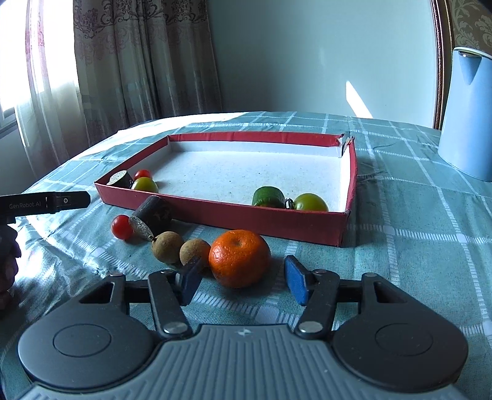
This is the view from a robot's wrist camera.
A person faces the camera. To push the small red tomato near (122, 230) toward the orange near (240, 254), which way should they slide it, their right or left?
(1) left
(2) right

1

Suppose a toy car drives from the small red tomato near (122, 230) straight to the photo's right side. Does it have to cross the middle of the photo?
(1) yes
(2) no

1

